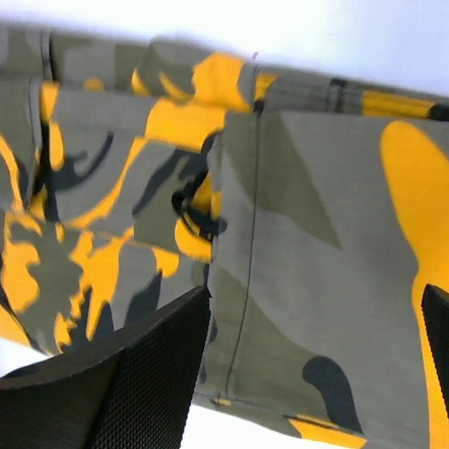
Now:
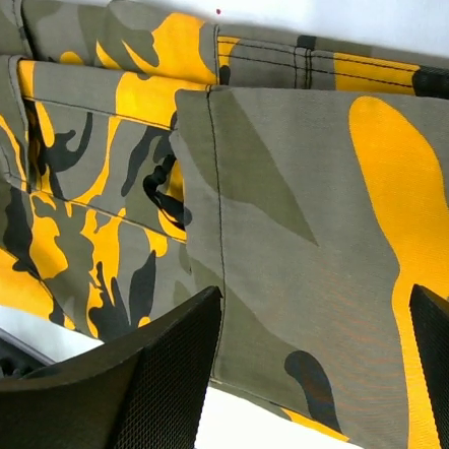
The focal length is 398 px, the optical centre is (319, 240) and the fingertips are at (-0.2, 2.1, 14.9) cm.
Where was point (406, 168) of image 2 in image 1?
[428, 179]
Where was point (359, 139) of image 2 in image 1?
[388, 156]
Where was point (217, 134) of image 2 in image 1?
[261, 150]
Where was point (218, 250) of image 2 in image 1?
[247, 258]
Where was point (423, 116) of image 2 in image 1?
[444, 137]
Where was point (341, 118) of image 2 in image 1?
[375, 138]
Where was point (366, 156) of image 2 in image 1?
[393, 171]
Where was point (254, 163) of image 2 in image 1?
[291, 176]
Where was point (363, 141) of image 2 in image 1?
[392, 158]
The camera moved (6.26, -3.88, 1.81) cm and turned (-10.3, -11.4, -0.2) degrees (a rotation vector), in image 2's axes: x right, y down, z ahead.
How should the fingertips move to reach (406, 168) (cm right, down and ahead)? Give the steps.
Same point in image 1: (428, 179)
Lens distortion: small
With the camera's turn undone = (428, 179) rotated by (10.3, 11.4, 0.2) degrees = (528, 95)
Shift in x = 528 - 406 = 122 px
Pixels from centre = 528 - 319 = 209 px
Depth = (focal length * move right - pixels from centre * move ahead) / shift = (398 * 6.26 - 209 * 1.81) / 122 = (2491.48 - 378.29) / 122 = 2113.19 / 122 = 17.3 cm
Right of the camera = (x - centre x) * depth / focal length = (406 - 319) * 17.3 / 398 = 3.8 cm
Down from the camera = (y - centre y) * depth / focal length = (168 - 240) * 17.3 / 398 = -3.1 cm
Offset = (right, down, depth) - fingertips = (3.8, -3.1, 17.3) - (-0.2, 2.1, 14.9) = (4.0, -5.2, 2.4) cm
Between the fingers? no
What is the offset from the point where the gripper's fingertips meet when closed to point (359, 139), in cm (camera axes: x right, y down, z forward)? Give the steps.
Same point in image 1: (388, 156)
Lens distortion: small
With the camera's turn undone = (388, 156) rotated by (10.3, 11.4, 0.2) degrees = (481, 70)
Shift in x = 481 - 359 = 122 px
Pixels from centre = 481 - 319 = 162 px
Depth = (focal length * move right - pixels from centre * move ahead) / shift = (398 * 6.26 - 162 * 1.81) / 122 = (2491.48 - 293.22) / 122 = 2198.26 / 122 = 18.0 cm
Right of the camera = (x - centre x) * depth / focal length = (359 - 319) * 18.0 / 398 = 1.8 cm
Down from the camera = (y - centre y) * depth / focal length = (139 - 240) * 18.0 / 398 = -4.6 cm
Offset = (right, down, depth) - fingertips = (1.8, -4.6, 18.0) - (-0.2, 2.1, 14.9) = (2.0, -6.7, 3.1) cm
Between the fingers? no
